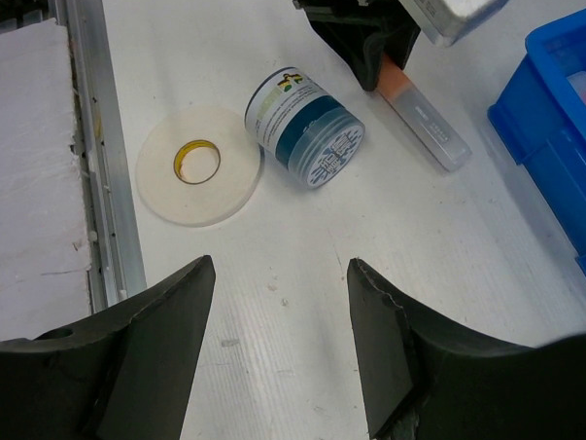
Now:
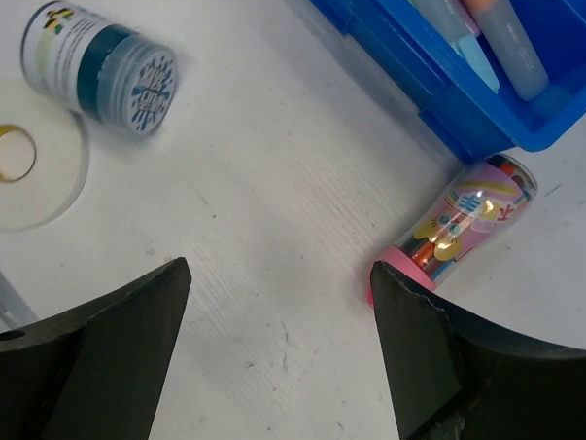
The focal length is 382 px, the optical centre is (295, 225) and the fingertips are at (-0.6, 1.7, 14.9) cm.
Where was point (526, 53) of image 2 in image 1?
out of view
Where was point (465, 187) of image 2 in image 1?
out of view
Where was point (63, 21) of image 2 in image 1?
[293, 83]
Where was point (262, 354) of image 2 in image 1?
[338, 436]
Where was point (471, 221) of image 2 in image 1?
out of view
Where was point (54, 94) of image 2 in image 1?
[260, 134]
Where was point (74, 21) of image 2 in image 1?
[301, 85]
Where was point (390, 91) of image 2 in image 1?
[551, 228]
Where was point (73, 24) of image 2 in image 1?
[299, 87]
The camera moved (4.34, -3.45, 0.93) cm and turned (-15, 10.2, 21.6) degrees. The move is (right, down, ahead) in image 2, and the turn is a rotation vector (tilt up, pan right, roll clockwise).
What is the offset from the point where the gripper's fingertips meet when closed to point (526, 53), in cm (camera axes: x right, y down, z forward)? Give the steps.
In image 1: out of view, so can't triangulate
Estimated depth ~ 26.0 cm
Right of the camera ~ 15.9 cm
Down from the camera ~ -11.9 cm
Offset = (right, down, depth) - fingertips = (15.9, -11.9, 26.0) - (-0.6, 1.7, 14.9) = (16.5, -13.6, 11.1) cm
Between the fingers? no
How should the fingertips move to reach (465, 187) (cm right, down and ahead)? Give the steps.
In image 1: out of view, so can't triangulate
Estimated depth ~ 25.1 cm
Right of the camera = (x - centre x) * depth / focal length = (465 - 295) * 25.1 / 382 = 11.2 cm
Down from the camera = (y - centre y) * depth / focal length = (187 - 225) * 25.1 / 382 = -2.5 cm
Offset = (right, down, depth) - fingertips = (11.2, -2.5, 25.1) - (-0.6, 1.7, 14.9) = (11.8, -4.2, 10.2) cm
Between the fingers? no
